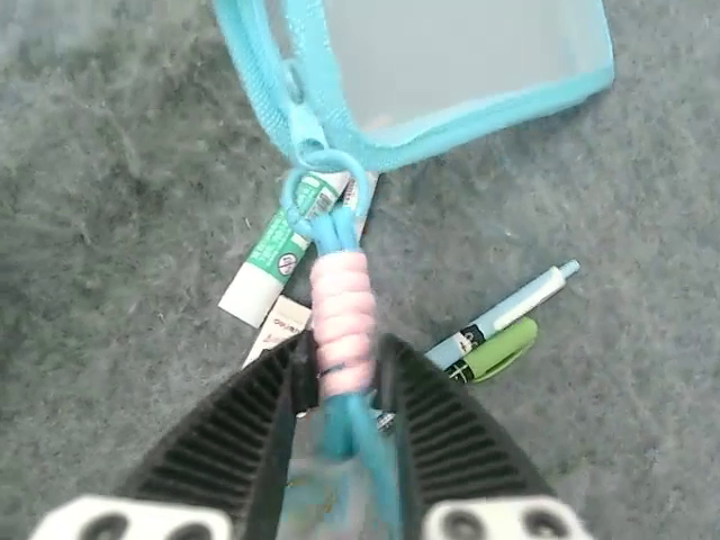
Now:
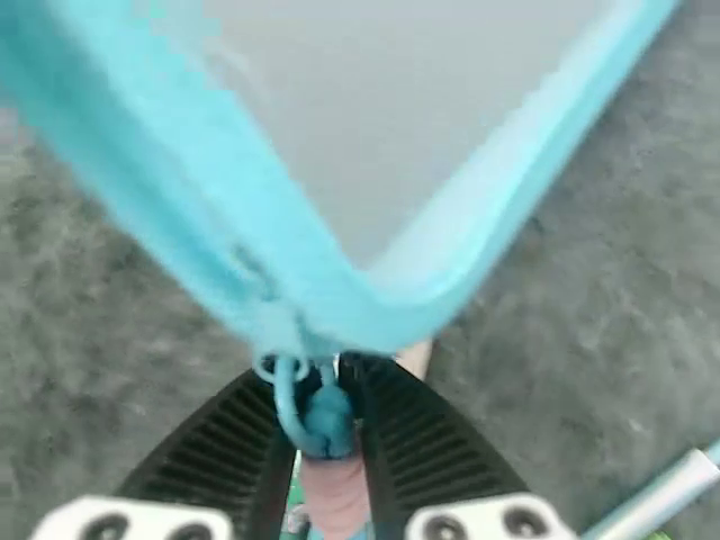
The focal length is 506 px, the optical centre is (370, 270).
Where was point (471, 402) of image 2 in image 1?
[403, 217]
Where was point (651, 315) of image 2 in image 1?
[523, 174]
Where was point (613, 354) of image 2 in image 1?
[497, 197]
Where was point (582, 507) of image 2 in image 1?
[472, 294]
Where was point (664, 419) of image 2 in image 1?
[528, 242]
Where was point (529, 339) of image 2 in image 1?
[443, 180]
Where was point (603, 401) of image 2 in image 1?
[489, 226]
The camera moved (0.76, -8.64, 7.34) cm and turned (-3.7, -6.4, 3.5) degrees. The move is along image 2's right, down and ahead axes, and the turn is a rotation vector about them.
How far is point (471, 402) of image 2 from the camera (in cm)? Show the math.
Match in image 1: (403, 217)
Lens distortion: small
Without the rotation = (403, 217) rotated by (3.7, 6.4, -3.5) degrees = (457, 179)
Parallax in y = 179 - 402 = -223 px
Pixels from centre = 179 - 270 = -91 px
Depth = (focal length * move down - pixels from centre * move ahead) / parallax = (506 * (-8.64) - (-91) * 7.34) / (-223) = (-4371.84 - (-667.94)) / (-223) = -3703.9 / (-223) = 16.6 cm
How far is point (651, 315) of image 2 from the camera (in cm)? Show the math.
Match in image 1: (523, 174)
Lens distortion: small
Without the rotation = (523, 174) rotated by (3.7, 6.4, -3.5) degrees = (582, 123)
Parallax in y = 123 - 315 = -192 px
Pixels from centre = 123 - 270 = -147 px
Depth = (focal length * move down - pixels from centre * move ahead) / parallax = (506 * (-8.64) - (-147) * 7.34) / (-192) = (-4371.84 - (-1078.98)) / (-192) = -3292.86 / (-192) = 17.2 cm
